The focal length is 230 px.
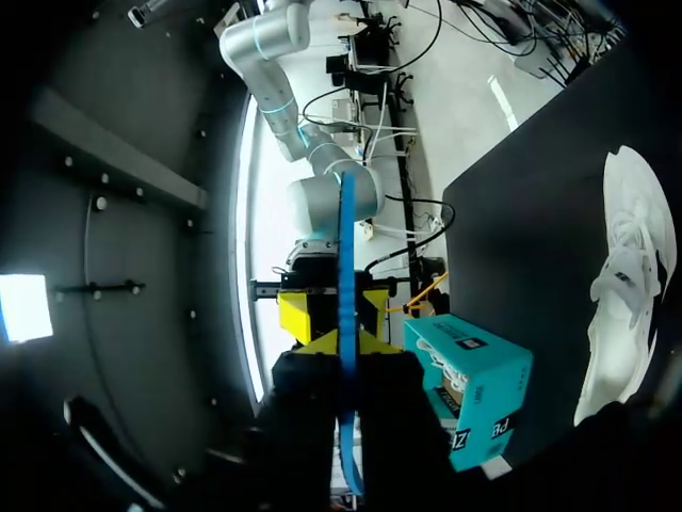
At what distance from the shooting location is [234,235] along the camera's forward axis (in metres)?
2.882

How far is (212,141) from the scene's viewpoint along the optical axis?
9.873 feet

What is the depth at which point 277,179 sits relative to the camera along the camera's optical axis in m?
3.251

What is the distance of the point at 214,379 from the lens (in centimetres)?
276.0

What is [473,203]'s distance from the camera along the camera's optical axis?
489 mm

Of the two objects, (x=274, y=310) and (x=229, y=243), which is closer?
(x=229, y=243)

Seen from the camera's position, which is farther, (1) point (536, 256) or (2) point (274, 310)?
(2) point (274, 310)

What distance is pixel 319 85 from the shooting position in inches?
132.11

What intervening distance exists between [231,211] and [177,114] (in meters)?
1.841

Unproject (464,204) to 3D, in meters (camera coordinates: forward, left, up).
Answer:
(0.540, -0.319, 0.126)

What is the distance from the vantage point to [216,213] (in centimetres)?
296.5

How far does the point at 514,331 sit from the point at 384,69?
404.2 centimetres

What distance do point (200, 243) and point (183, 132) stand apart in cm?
176.9

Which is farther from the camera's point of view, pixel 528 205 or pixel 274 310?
pixel 274 310

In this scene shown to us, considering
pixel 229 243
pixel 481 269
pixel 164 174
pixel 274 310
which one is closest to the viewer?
pixel 481 269

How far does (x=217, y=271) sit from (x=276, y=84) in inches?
124.62

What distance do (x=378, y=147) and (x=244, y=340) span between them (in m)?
3.565

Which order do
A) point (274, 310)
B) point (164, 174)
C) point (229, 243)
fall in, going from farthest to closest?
point (274, 310) > point (229, 243) > point (164, 174)

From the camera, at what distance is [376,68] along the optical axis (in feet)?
9.317

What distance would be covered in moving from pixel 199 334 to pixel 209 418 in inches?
57.95

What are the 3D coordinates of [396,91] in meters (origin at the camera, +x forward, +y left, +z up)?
(2.764, -0.782, 2.460)

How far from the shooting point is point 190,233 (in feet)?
9.160

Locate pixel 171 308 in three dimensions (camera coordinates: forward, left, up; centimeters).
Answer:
(226.1, 235.1, -77.8)
